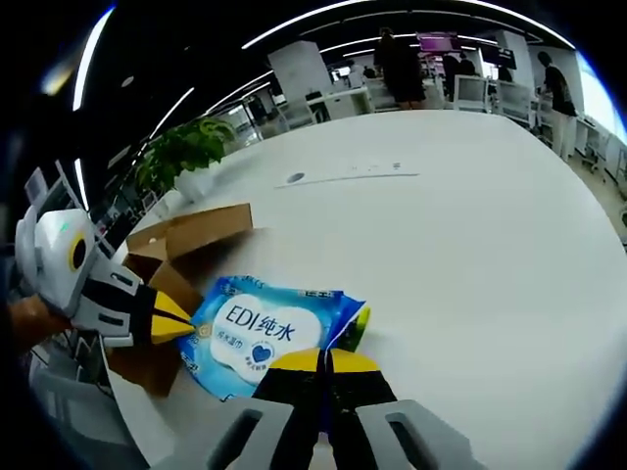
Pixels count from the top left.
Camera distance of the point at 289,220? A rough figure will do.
32cm
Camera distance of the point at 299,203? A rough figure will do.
35cm
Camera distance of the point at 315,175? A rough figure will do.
41cm
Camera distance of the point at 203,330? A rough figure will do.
17cm
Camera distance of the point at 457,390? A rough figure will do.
10cm
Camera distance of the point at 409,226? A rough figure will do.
23cm
